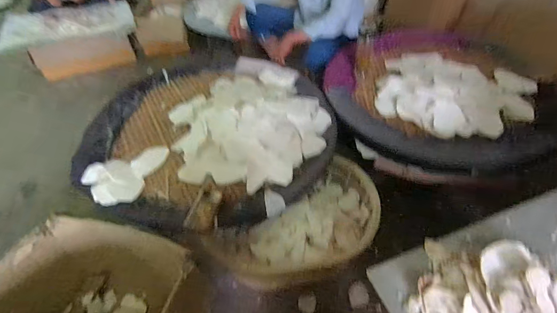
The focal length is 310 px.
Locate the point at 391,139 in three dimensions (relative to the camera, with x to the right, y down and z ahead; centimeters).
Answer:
(39.3, -6.2, 108.5)

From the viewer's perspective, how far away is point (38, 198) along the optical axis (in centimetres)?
150.8

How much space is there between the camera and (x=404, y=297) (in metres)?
0.520

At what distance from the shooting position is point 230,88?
122.2 cm

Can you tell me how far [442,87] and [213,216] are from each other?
884mm

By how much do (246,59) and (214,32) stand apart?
26.40 inches

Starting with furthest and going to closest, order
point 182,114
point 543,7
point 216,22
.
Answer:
point 216,22 > point 543,7 > point 182,114

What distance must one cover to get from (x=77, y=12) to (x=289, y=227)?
2.215 metres

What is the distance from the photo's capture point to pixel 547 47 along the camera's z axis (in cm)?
139.5

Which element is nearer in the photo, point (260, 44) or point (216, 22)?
point (260, 44)

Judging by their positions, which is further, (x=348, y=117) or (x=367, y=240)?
(x=348, y=117)

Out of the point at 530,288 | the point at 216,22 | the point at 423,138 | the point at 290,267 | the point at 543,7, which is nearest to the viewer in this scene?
the point at 530,288

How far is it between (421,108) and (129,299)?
1.165 meters

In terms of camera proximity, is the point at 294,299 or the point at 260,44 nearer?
the point at 294,299

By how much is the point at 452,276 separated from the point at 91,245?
1.053 meters

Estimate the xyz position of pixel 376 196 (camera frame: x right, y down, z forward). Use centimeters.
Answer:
(31.8, 12.8, 100.8)

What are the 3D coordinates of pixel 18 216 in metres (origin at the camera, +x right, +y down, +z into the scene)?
(-1.224, 0.279, 1.448)

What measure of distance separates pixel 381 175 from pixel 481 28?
116.3 cm

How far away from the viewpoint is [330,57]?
135.4cm

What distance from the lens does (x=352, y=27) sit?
145.9 centimetres

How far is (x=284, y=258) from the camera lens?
0.909 m

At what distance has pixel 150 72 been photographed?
1981 millimetres

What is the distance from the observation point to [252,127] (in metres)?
1.001
